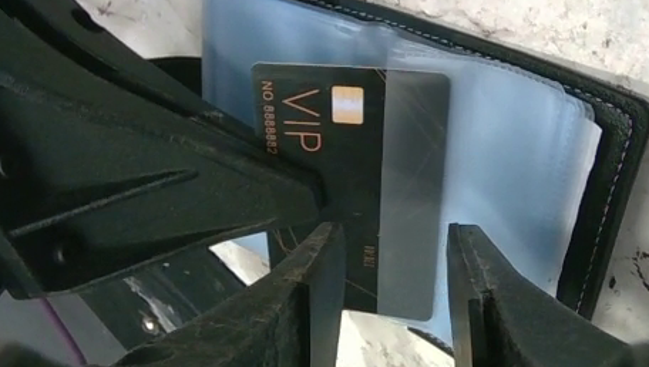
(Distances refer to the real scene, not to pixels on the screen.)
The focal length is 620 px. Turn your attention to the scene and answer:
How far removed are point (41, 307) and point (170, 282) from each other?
184 mm

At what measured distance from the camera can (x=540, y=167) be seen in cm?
14.8

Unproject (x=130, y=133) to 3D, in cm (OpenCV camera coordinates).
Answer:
(-4.9, -1.3, 16.9)

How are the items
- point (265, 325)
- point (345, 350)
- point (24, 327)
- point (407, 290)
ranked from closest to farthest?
point (265, 325)
point (407, 290)
point (345, 350)
point (24, 327)

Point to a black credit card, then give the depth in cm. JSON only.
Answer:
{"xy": [316, 120], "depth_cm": 17.8}

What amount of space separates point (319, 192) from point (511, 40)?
7.0cm

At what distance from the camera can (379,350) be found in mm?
233

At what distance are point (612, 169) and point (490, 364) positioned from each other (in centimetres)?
6.8

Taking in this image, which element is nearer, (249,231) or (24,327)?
(249,231)

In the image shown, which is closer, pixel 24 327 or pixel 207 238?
pixel 207 238

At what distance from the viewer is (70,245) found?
0.617ft

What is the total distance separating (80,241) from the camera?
0.189m

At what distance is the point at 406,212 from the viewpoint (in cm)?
18.2

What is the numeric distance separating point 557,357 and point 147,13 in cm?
24.9

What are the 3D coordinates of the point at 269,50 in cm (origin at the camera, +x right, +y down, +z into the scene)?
(-1.7, -4.2, 19.9)

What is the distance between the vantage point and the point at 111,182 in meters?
0.178

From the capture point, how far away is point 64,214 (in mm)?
180

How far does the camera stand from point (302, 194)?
0.180 metres
